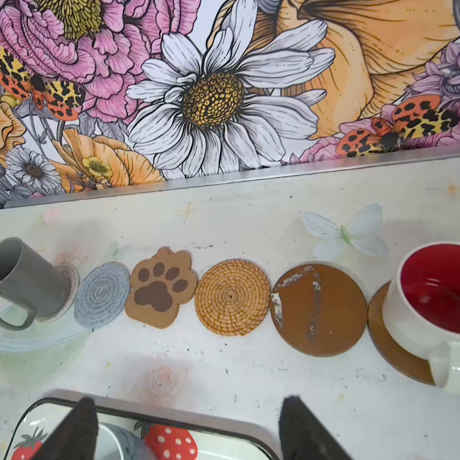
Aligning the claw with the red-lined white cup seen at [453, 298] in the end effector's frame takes 28cm to the right and 10cm down.
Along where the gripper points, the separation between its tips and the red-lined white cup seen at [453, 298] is 18cm.
